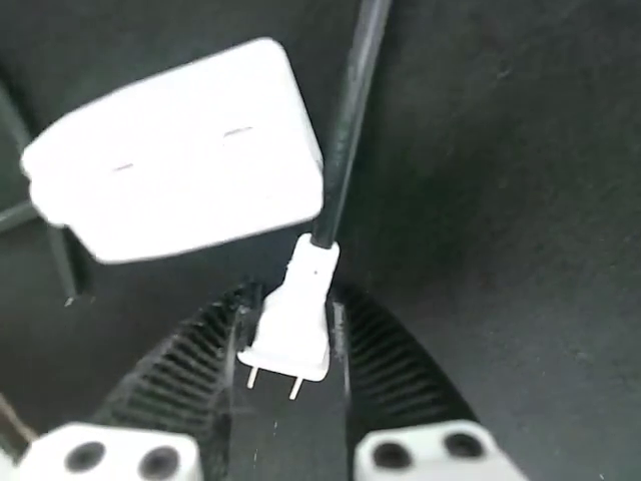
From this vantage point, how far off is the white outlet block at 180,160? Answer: 0.091 m
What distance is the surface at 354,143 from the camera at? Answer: 0.096 m
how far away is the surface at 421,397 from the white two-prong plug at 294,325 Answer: 0.038 m
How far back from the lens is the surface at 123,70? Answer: 0.089 m
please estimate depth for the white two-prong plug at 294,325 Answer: 0.114 m
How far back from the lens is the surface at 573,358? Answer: 0.141 m
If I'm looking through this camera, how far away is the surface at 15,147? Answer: 0.098 m
